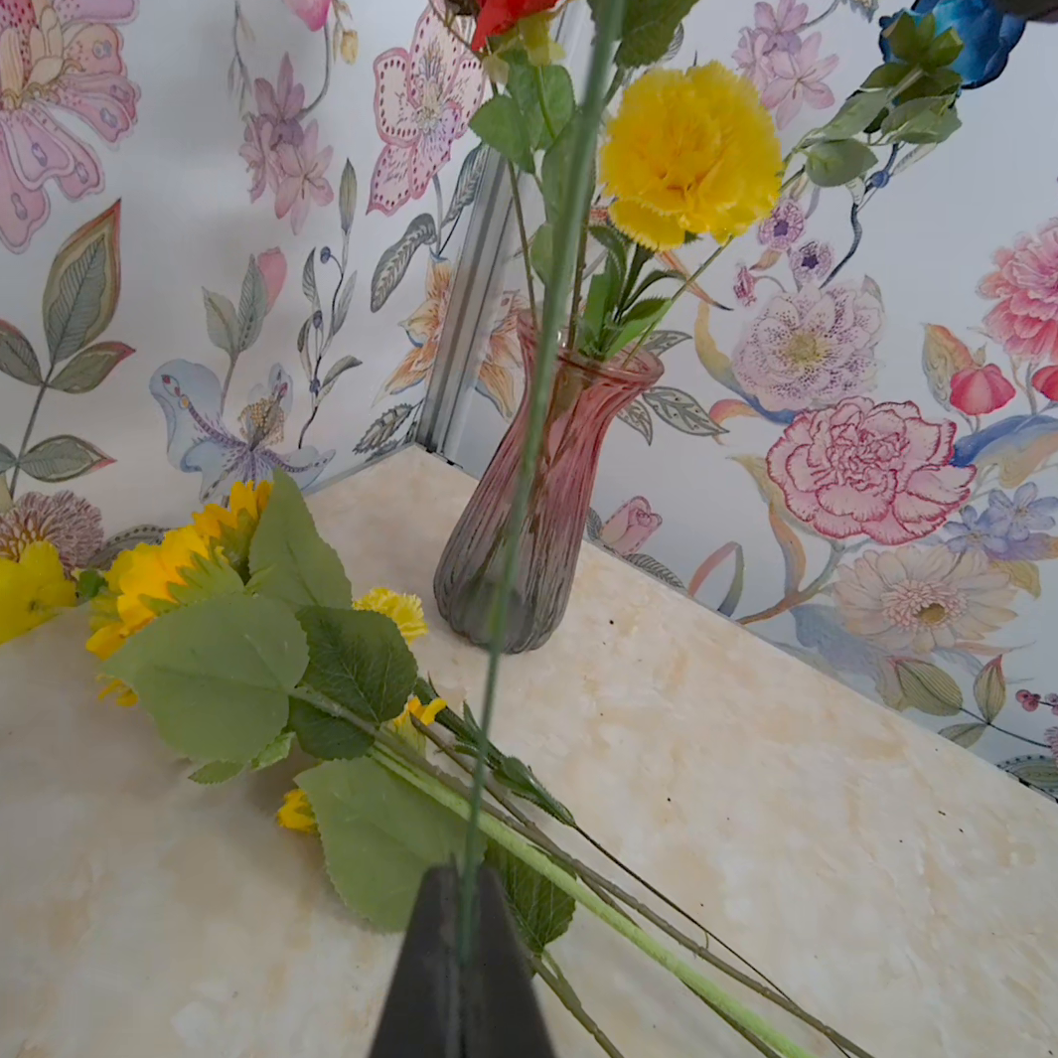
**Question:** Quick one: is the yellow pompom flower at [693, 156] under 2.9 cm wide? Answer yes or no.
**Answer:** no

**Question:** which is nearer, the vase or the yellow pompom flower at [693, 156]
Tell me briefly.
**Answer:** The nearer one is the yellow pompom flower.

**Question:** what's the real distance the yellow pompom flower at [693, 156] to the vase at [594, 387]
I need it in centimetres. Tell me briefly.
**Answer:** About 16.0 cm.

